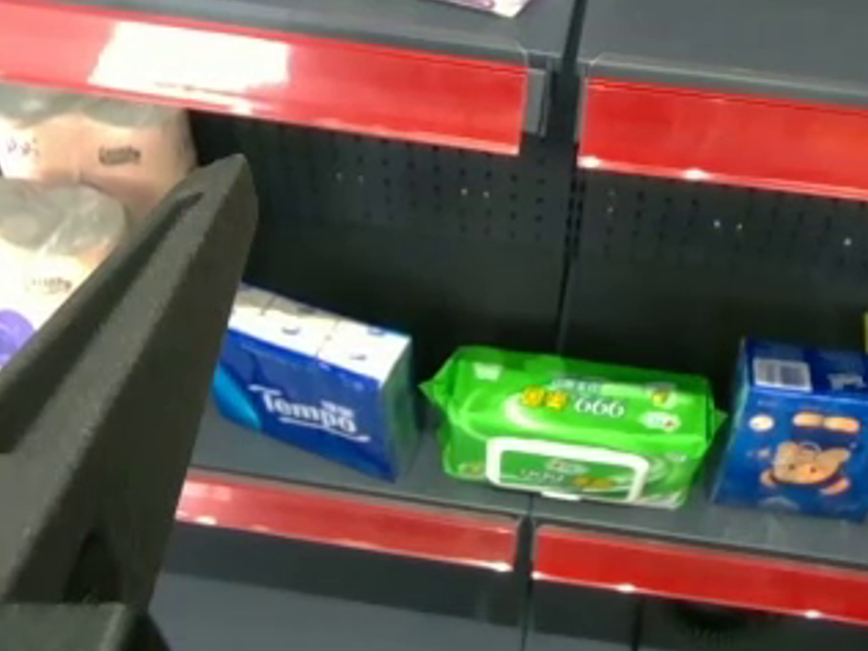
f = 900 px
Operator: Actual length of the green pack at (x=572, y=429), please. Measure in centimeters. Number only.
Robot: 18.1
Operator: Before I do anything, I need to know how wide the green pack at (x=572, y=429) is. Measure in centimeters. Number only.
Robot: 9.6
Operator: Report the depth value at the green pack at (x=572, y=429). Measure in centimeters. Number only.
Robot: 60.6
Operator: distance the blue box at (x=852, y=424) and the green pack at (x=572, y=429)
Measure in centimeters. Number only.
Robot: 18.9
